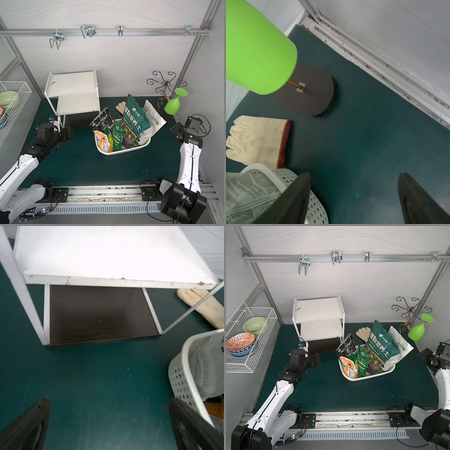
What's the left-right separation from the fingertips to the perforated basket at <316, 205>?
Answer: Left: 7 cm.
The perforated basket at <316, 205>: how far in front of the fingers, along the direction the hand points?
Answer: 8 cm.
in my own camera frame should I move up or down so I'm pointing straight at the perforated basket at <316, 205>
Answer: Down.
